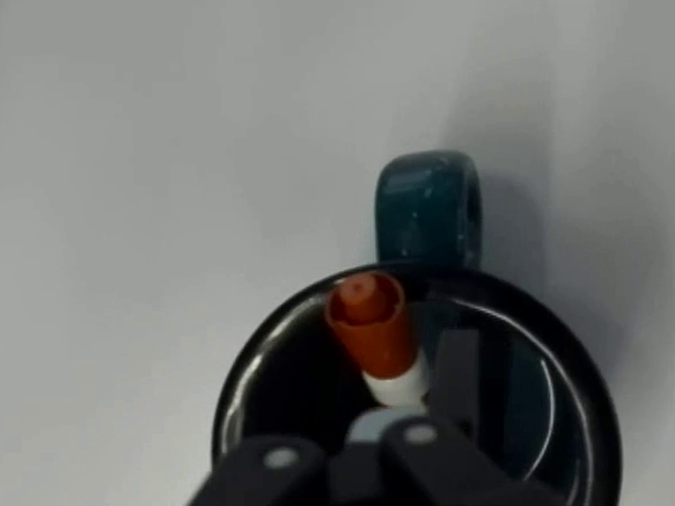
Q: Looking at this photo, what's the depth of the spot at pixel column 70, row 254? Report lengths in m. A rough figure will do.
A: 0.34 metres.
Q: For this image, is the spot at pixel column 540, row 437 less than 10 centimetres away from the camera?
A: No.
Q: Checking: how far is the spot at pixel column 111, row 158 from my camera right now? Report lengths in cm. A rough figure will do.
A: 33 centimetres.
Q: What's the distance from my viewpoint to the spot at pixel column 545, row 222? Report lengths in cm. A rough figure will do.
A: 30 centimetres.
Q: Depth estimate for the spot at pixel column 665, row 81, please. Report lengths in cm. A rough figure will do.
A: 29 centimetres.
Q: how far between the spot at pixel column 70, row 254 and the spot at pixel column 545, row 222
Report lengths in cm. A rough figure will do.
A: 18 centimetres.
